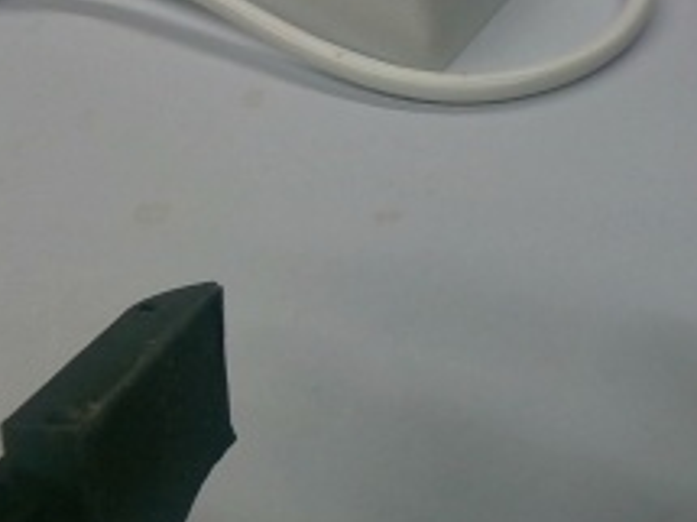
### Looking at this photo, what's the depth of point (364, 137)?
17.7 centimeters

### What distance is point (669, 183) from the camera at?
15.1 centimeters

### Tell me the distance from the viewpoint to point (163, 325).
8.4 centimeters

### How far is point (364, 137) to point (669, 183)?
7.3 centimeters

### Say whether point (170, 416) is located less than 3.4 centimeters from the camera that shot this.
No

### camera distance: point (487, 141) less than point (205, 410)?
No

